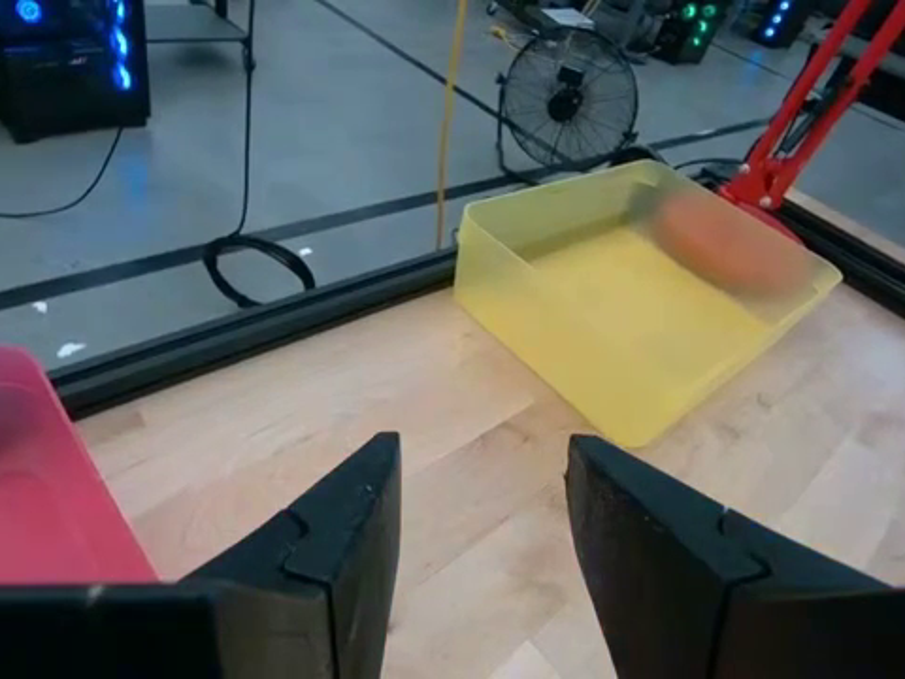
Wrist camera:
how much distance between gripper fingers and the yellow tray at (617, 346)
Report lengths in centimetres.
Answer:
25.0 centimeters
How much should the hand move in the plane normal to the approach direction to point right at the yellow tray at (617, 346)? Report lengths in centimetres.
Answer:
right: 9.7 centimeters and down: 6.0 centimeters
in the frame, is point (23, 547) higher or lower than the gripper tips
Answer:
lower
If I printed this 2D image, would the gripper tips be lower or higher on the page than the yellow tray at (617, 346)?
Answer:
lower
